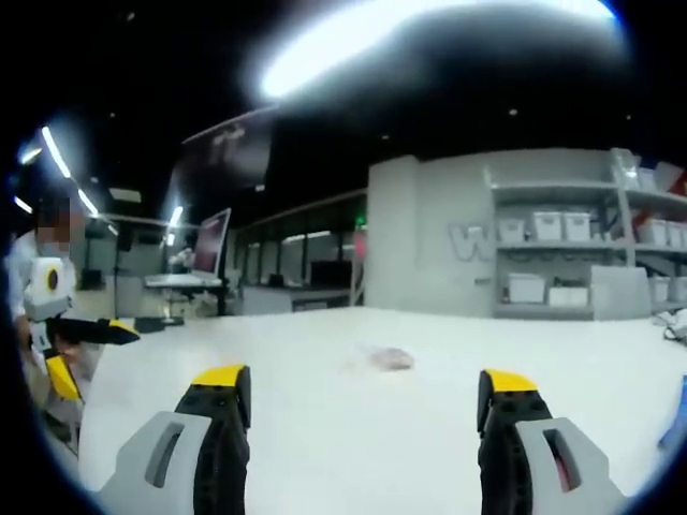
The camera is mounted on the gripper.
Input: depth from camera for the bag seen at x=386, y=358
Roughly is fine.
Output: 41 centimetres
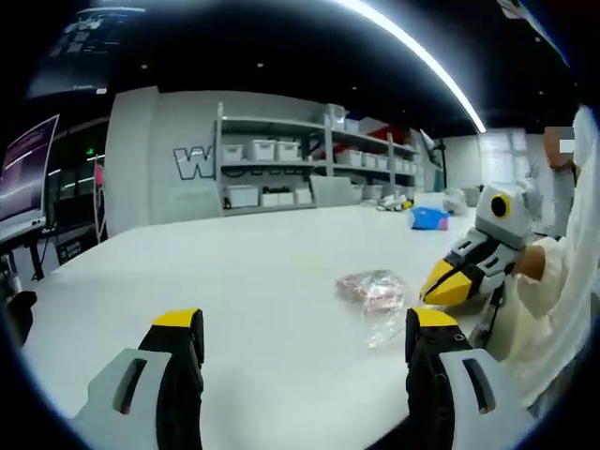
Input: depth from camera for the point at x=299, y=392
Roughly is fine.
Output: 9 centimetres
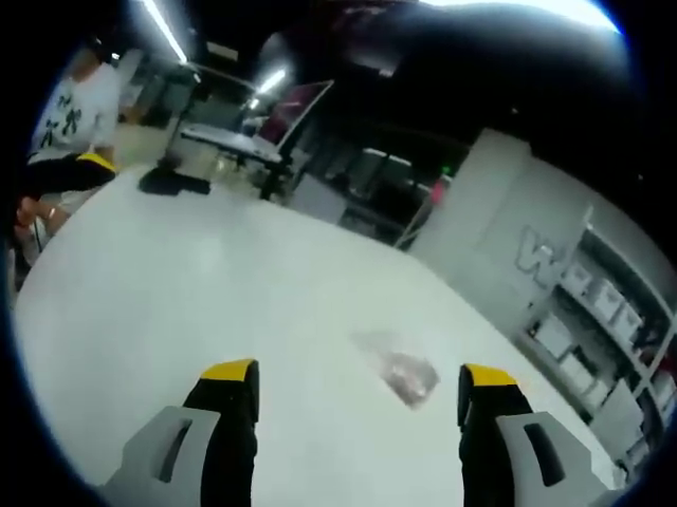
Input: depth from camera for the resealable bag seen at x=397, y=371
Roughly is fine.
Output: 25 centimetres
